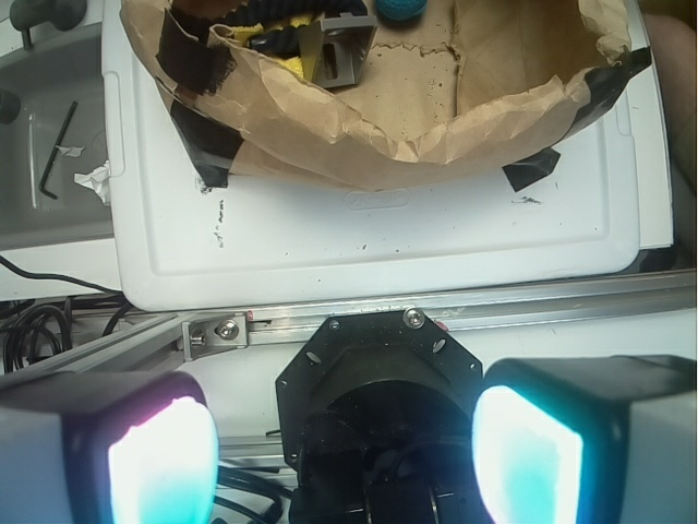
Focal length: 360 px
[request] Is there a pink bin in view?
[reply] No.
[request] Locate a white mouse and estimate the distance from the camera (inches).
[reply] I can't answer that: there isn't a white mouse in the photo.
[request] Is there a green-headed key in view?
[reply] No.
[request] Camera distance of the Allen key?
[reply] 12.8 inches.
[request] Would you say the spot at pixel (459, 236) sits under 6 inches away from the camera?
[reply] No.
